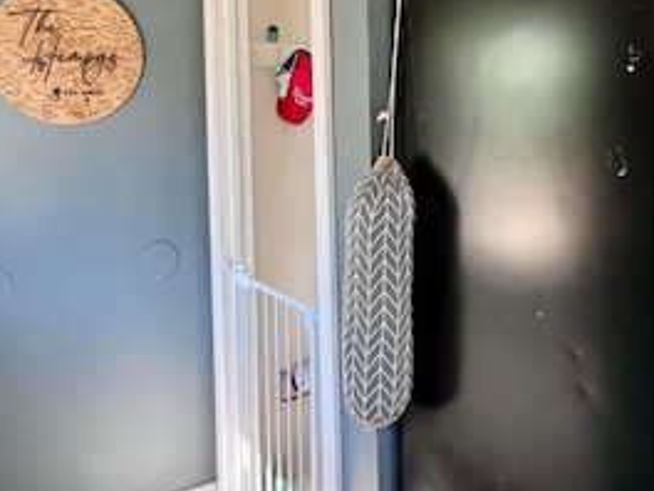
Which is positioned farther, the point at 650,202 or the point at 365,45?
the point at 365,45

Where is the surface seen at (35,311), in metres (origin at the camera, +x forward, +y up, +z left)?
(2.33, -0.19, 0.97)

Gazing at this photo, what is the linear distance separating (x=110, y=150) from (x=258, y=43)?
2.43 feet

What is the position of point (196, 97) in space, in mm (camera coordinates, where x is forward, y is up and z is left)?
(2434, 598, 493)

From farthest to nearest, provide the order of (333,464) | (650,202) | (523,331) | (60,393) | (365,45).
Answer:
(60,393)
(333,464)
(365,45)
(523,331)
(650,202)

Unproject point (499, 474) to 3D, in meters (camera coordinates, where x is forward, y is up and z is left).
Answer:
(1.28, -0.43, -0.34)

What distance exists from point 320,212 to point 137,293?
3.58ft

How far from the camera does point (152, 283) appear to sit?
8.19 feet

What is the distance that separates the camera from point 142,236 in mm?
2453

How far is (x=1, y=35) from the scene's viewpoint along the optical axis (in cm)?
211

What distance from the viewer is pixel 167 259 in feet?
8.23

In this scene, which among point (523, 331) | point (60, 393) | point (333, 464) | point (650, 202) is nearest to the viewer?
point (650, 202)

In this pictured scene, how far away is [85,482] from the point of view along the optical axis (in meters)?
2.52

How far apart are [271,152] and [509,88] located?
5.55 ft

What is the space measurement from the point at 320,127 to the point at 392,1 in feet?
1.23

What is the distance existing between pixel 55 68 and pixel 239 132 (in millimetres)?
659

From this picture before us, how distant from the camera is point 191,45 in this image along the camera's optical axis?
7.81 ft

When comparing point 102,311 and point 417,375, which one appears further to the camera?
point 102,311

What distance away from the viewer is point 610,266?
0.97m

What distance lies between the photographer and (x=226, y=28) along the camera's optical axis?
7.56 feet

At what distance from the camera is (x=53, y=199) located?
2292mm

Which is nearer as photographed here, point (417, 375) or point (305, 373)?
point (417, 375)

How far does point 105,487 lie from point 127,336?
54 centimetres
